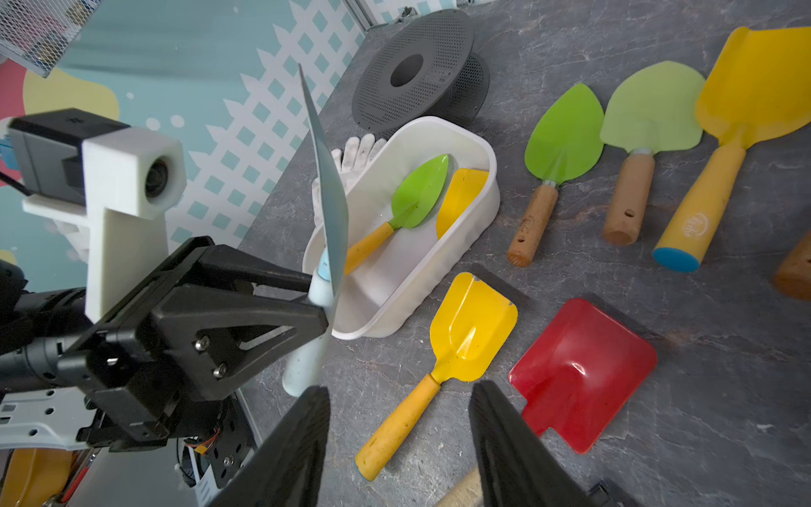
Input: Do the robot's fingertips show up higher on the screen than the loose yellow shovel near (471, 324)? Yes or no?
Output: No
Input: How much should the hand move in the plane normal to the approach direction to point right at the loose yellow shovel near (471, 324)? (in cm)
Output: Right: 6.8cm, down: 9.8cm
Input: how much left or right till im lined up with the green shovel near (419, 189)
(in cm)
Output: Right: 2.4cm
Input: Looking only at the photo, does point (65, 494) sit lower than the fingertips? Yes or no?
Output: Yes
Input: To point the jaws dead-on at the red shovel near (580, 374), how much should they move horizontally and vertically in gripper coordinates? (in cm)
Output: Right: 14.1cm, down: 9.6cm
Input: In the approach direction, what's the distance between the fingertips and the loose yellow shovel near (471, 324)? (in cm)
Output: 15.1cm
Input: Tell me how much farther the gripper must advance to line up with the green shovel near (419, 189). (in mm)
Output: 309mm
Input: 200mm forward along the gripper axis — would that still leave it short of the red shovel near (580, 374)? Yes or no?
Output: No
